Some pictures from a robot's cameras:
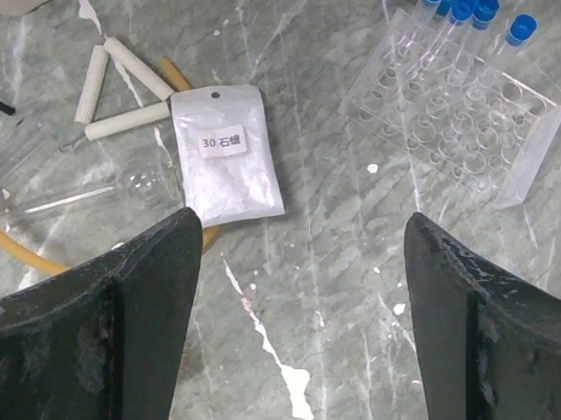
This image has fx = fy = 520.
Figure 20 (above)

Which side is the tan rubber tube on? left
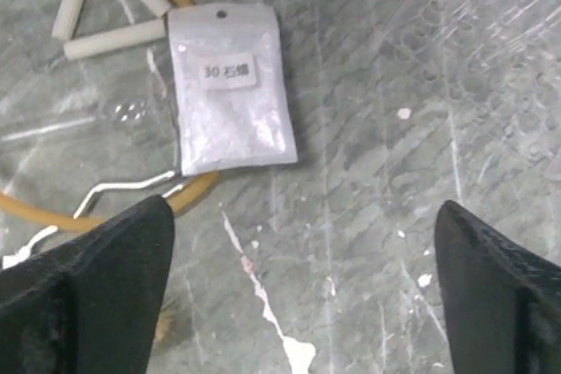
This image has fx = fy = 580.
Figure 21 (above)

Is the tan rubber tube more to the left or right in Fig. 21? left
